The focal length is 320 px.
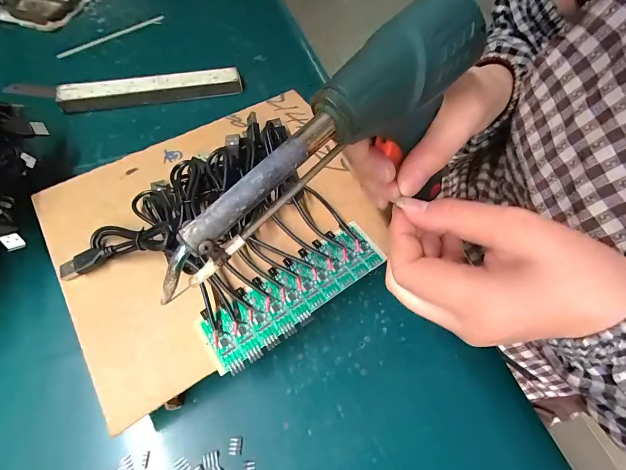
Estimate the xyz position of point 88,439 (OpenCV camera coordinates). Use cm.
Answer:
(-15.1, 13.7, 21.4)

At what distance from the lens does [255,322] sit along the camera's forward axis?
0.718ft

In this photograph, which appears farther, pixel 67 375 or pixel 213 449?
pixel 67 375

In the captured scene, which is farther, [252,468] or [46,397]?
[46,397]

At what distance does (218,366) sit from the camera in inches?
8.06

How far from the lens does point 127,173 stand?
0.282 m

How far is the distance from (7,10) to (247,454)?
61.8 cm

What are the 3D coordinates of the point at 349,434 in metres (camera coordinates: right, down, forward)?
(0.024, 0.136, 0.217)

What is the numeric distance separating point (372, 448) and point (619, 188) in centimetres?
22.5

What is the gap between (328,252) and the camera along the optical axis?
0.247 metres

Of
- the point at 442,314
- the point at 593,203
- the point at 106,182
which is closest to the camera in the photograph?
the point at 442,314

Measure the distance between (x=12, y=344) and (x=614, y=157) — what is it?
1.417 feet

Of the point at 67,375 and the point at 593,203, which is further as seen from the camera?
the point at 67,375

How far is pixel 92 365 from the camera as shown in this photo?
0.670ft

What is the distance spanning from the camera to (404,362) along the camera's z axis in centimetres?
24.6

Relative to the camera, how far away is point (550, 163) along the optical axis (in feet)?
0.727

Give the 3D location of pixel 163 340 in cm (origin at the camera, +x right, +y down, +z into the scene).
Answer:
(-10.0, 7.0, 21.2)

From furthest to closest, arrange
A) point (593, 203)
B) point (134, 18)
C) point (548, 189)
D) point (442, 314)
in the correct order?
point (134, 18)
point (548, 189)
point (593, 203)
point (442, 314)

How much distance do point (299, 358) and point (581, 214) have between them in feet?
0.707

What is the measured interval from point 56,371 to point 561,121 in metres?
0.403

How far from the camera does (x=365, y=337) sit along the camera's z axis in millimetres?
251

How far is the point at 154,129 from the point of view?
0.358m

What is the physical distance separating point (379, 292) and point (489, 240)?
0.120 metres
